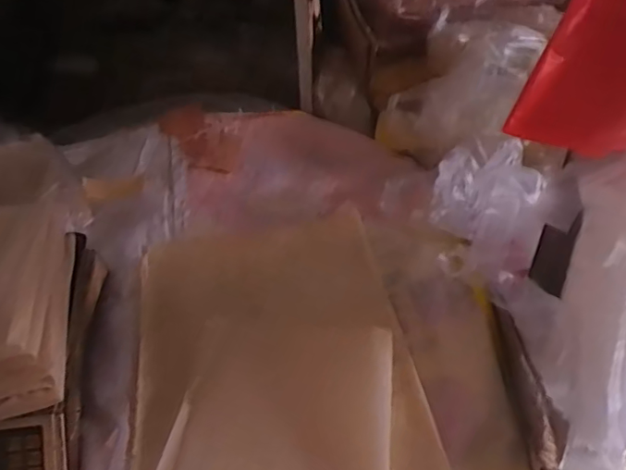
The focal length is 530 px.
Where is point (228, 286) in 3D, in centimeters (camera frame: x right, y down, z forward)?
(-11.9, 7.2, 73.8)

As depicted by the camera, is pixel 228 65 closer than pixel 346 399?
No

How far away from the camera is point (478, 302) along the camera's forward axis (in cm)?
65.1

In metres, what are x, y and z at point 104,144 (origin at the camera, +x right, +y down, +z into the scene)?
(-0.398, -0.173, 0.993)

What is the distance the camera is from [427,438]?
1.805 feet

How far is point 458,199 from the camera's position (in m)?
0.716

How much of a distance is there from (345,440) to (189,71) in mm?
1094

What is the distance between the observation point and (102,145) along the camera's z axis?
99.2cm

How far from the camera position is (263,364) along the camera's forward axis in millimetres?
635

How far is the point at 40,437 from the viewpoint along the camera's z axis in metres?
0.509

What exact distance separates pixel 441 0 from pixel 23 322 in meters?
1.050

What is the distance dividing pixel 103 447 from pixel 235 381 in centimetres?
15.7

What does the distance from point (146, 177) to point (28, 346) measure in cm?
46.3

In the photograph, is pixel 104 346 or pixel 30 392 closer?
pixel 30 392

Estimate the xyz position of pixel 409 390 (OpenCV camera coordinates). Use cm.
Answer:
(10.4, 16.9, 58.0)

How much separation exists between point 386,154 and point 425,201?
0.549 ft

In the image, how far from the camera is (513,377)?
1.935 ft

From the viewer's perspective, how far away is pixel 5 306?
1.562ft

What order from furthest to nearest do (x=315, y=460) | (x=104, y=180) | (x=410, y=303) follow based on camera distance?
(x=104, y=180), (x=410, y=303), (x=315, y=460)

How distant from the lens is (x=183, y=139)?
96.2cm

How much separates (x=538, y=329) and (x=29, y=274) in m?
0.556

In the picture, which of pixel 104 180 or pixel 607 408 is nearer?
pixel 607 408

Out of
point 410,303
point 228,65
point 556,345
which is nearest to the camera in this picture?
point 556,345
